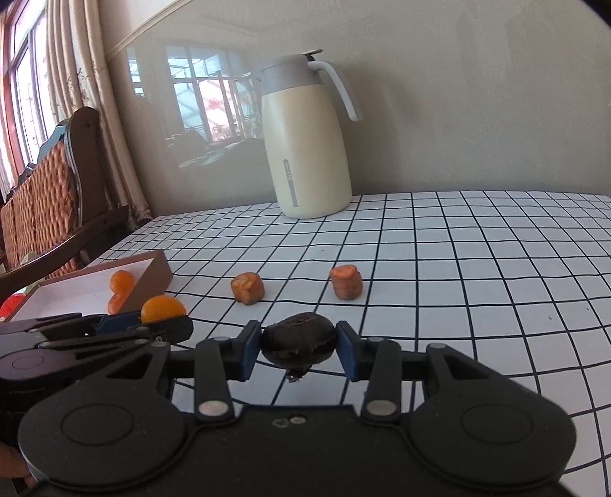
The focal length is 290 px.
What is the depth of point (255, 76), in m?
0.495
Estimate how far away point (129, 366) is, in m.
0.072
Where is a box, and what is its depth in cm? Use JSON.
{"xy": [152, 268], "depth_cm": 32.9}
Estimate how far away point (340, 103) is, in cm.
45.7
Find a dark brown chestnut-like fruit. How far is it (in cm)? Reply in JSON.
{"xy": [298, 339], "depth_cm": 12.3}
